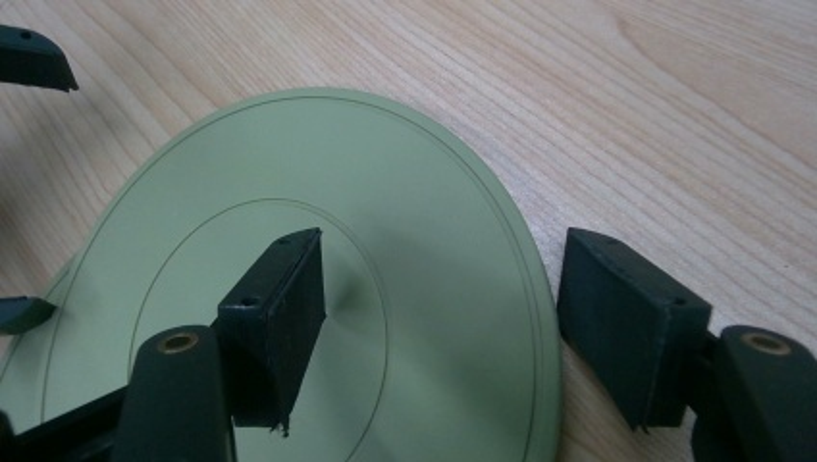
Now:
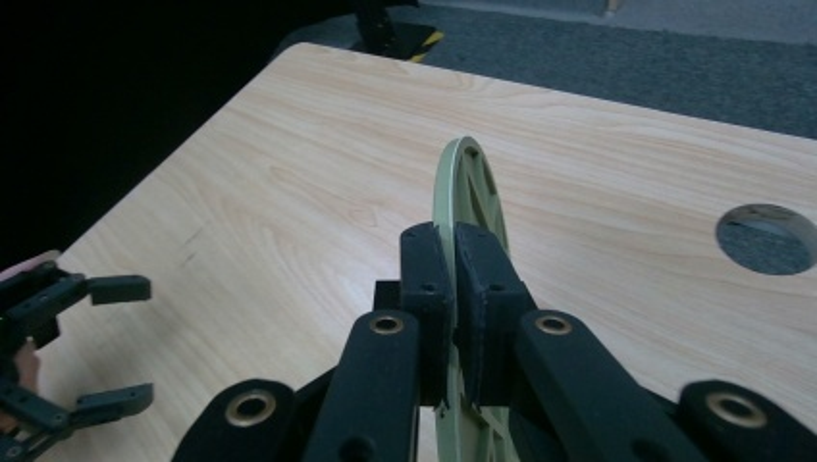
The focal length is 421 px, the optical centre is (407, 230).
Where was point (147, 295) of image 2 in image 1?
moved
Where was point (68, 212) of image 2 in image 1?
out of view
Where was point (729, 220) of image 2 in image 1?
out of view
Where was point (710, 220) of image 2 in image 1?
out of view
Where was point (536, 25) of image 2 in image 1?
out of view
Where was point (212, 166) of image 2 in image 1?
out of view
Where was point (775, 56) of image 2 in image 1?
out of view
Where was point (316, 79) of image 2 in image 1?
out of view
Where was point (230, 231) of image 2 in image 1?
out of view
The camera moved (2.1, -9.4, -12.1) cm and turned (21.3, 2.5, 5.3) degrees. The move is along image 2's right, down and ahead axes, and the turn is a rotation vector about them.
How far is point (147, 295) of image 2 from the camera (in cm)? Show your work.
Match in image 1: it moved, so can't triangulate
Depth ≈ 33.1 cm
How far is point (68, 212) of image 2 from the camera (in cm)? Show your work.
Match in image 1: out of view, so can't triangulate
Depth ≈ 98.4 cm
